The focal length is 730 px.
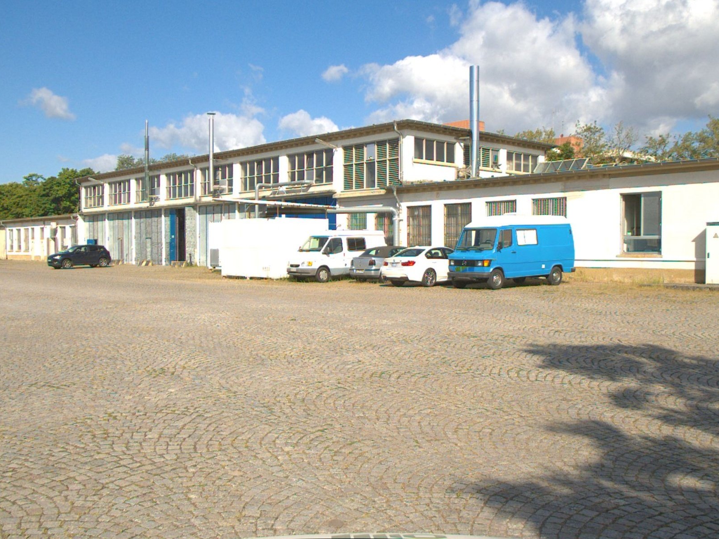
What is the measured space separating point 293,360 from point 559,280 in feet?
61.3

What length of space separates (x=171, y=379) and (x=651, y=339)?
838 centimetres

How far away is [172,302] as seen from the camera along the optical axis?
1899 cm

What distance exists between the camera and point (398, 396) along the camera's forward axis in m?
7.93

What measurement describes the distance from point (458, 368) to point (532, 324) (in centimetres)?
524

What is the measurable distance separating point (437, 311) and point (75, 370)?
30.4 ft

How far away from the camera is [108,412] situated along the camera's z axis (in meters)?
6.76

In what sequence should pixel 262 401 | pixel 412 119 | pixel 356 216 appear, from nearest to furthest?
pixel 262 401
pixel 412 119
pixel 356 216

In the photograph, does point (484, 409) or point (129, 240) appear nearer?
point (484, 409)

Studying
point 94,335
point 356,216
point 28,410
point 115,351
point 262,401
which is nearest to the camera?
point 28,410

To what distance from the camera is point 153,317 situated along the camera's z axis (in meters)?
15.0

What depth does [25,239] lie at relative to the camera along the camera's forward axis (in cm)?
7626

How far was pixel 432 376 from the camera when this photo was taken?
9156mm

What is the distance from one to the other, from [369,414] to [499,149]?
1426 inches

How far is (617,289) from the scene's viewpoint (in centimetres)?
2386

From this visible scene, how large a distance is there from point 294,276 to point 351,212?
4.83 meters

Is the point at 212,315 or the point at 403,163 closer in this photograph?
the point at 212,315

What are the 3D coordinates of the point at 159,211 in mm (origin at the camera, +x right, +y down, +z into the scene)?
(-15385, -4266, 55536)

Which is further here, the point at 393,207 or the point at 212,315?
the point at 393,207

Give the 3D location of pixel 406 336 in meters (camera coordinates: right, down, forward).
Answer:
(0.80, 1.07, 12.19)

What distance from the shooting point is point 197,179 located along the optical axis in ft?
167

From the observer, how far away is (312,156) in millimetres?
44912

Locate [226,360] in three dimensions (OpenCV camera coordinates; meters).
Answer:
(-1.80, 1.16, 9.75)
